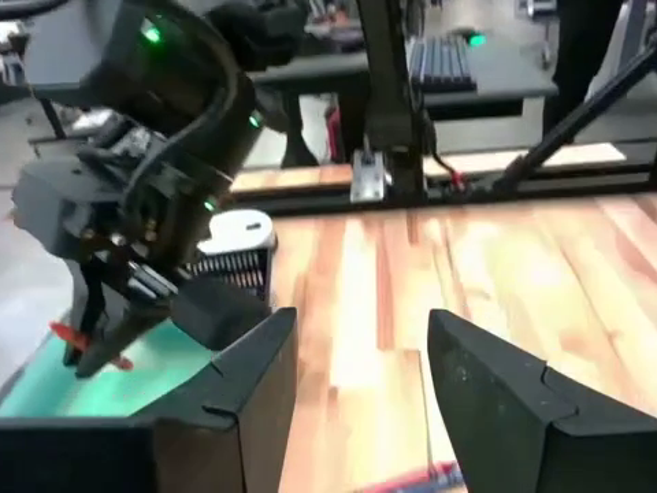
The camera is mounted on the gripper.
<question>Depth estimate for the spot at (244, 126), please. Give it in cm. Roughly is fine.</question>
<answer>26 cm</answer>
<question>Give me the depth of the spot at (600, 214). Give it in cm. Roughly is fine.</question>
<answer>59 cm</answer>
<question>I'm trying to tell which is farther from the camera, the spot at (185, 208) or the spot at (342, 329).</question>
<answer>the spot at (342, 329)</answer>
<question>How much deeper does the spot at (374, 89) sit in the image than the spot at (123, 219) (cm)? Roughly is fine.</question>
<answer>31 cm</answer>
<question>At what distance from the camera does the spot at (188, 229) appear (cm)? Roughly is fine.</question>
<answer>27 cm</answer>
